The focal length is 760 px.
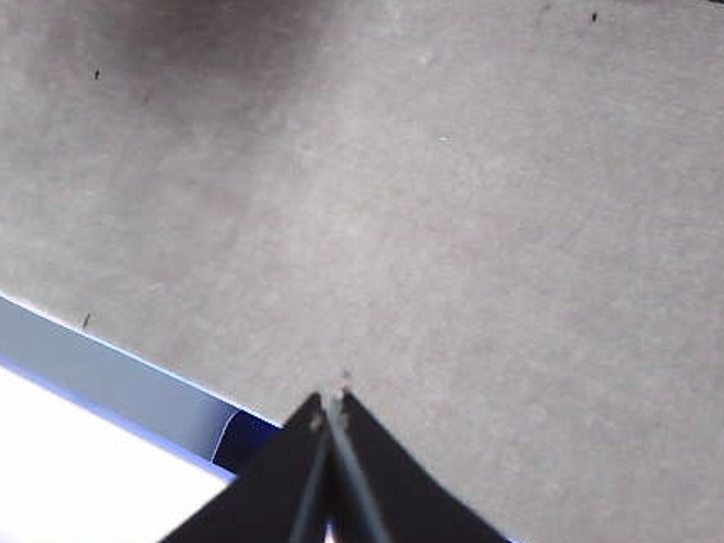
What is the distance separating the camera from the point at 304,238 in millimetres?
418

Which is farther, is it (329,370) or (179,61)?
(179,61)

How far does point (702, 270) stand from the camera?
14.00 inches

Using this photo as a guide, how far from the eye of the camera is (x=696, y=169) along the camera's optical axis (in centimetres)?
36.3

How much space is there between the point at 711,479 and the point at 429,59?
0.809 ft

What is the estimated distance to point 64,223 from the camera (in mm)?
468

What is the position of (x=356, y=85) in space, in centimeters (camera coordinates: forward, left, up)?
(42.3, 0.3, 10.4)

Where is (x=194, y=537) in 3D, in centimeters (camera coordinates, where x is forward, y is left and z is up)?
(8.3, 1.8, -2.9)

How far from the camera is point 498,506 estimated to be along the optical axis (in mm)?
364

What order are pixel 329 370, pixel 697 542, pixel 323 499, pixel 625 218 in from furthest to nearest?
pixel 329 370 → pixel 625 218 → pixel 697 542 → pixel 323 499

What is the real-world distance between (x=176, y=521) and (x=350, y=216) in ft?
0.709

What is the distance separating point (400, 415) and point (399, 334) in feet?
0.134

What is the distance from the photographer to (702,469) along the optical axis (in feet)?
1.123

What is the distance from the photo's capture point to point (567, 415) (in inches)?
14.26

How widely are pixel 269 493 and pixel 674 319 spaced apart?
0.305 m

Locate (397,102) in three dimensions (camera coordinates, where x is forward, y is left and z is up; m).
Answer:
(0.415, -0.019, 0.093)

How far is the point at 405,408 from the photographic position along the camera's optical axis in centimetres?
38.6

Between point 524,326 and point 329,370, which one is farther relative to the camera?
point 329,370

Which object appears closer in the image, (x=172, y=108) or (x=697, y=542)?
(x=697, y=542)

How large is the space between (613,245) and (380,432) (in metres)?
0.283

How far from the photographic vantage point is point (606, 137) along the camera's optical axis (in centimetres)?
37.8

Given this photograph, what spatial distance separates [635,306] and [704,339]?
0.032 meters

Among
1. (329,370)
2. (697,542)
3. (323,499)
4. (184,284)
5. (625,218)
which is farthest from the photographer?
(184,284)
